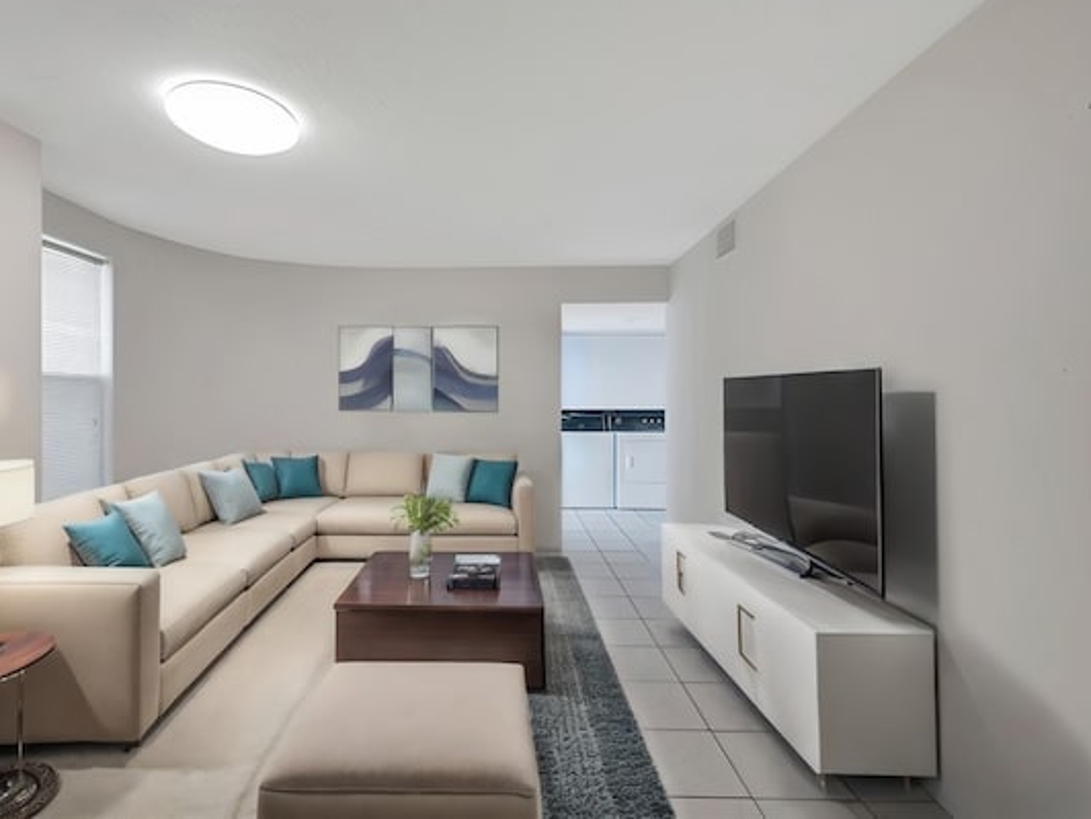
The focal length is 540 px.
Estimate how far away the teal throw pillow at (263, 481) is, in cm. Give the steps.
Edge pixels: (254, 460), (268, 502)
Physical span ≈ 36.2 cm
Span in pixels = √((268 - 254)² + (502 - 460)²) = 44 px
Depth = focal length × physical span / span in pixels = 540 × 36.2 / 44 = 444.3 cm
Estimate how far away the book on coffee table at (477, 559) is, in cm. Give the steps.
Edge pixels: (454, 559), (500, 559)
Physical span ≈ 26.0 cm
Span in pixels = 500 - 454 = 46 px
Depth = focal length × physical span / span in pixels = 540 × 26.0 / 46 = 305.2 cm
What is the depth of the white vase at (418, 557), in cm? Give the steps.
Edge pixels: (420, 531), (419, 579)
Physical span ≈ 25.8 cm
Span in pixels = √((420 - 419)² + (579 - 531)²) = 48 px
Depth = focal length × physical span / span in pixels = 540 × 25.8 / 48 = 290.2 cm
